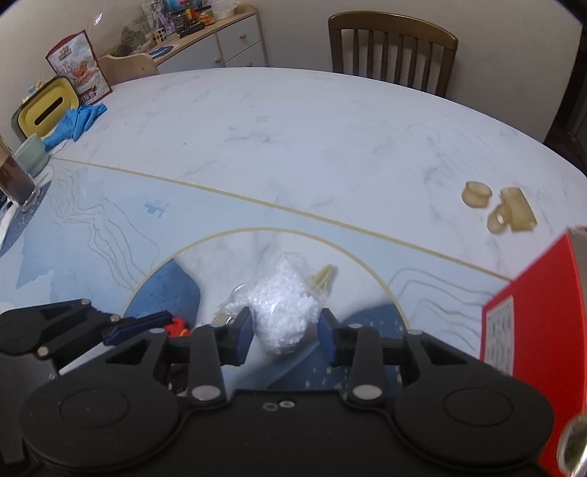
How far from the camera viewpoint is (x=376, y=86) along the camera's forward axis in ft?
1.175

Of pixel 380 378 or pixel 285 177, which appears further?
pixel 285 177

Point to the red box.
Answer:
(532, 294)

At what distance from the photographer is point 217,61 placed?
75.1 cm

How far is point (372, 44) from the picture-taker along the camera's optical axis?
29.59 inches

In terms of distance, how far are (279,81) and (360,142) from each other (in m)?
0.214

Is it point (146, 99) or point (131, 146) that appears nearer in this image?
point (131, 146)

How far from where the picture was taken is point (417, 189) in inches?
9.63

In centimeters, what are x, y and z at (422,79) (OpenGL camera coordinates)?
(49.7, 63.2, -77.6)

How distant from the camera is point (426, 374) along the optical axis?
0.060 meters

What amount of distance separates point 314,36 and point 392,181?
0.990 meters

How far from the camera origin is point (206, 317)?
204 millimetres

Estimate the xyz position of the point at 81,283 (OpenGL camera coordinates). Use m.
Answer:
(-0.225, -0.036, -0.236)

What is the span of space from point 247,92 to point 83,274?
13.98 inches

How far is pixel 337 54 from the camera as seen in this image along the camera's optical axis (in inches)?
31.50

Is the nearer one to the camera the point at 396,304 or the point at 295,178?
the point at 396,304

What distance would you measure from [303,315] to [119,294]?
0.190 metres

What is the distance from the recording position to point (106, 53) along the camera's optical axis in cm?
54.9
